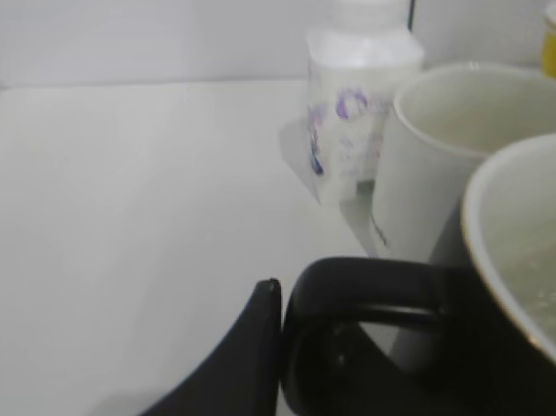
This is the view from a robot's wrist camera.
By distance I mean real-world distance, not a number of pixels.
From the point at column 363, row 195 to the point at column 385, row 198 it is 0.057 m.
In this image, the point at column 126, row 165 is behind the point at column 363, row 195 by roughly 0.050 m.
Looking through the camera, the point at column 243, row 349 is about 0.084 m away.
When the point at column 387, row 133 and the point at column 426, row 282 are compared by camera distance, the farther is the point at column 387, row 133.
